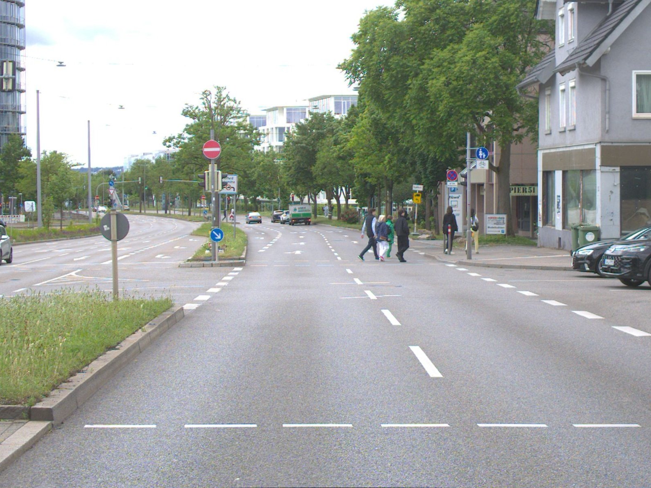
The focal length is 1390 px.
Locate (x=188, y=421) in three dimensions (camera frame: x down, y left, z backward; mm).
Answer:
(1300, 1002, -10251)

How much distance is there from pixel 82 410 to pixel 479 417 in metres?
3.04

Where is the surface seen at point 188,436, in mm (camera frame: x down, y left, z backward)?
(1326, 952, -9682)

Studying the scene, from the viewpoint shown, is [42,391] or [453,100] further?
[453,100]

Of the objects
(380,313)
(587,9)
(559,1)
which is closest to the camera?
(380,313)

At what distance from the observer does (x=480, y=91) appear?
58237mm

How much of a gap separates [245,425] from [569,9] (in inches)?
1683

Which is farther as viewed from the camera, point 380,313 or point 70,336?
point 380,313

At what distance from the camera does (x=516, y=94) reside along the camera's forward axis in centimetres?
5827

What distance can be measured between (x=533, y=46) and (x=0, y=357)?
50.4 metres

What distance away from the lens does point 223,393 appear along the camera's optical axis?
11.9 m

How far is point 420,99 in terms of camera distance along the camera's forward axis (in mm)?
60270

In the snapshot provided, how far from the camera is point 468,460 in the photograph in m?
8.79

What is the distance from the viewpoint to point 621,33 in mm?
42851

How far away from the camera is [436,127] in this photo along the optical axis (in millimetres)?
60131

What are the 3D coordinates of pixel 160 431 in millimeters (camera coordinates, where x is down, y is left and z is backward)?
(1301, 1157, -9757)

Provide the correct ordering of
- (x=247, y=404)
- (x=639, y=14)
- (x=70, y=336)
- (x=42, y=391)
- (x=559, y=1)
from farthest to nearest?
(x=559, y=1), (x=639, y=14), (x=70, y=336), (x=247, y=404), (x=42, y=391)

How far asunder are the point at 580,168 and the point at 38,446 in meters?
41.9

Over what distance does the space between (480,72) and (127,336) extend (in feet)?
146

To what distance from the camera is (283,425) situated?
10.2 metres

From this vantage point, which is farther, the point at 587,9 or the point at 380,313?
the point at 587,9

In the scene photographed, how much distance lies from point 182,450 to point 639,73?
36.6 m

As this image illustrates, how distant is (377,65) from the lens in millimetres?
62792
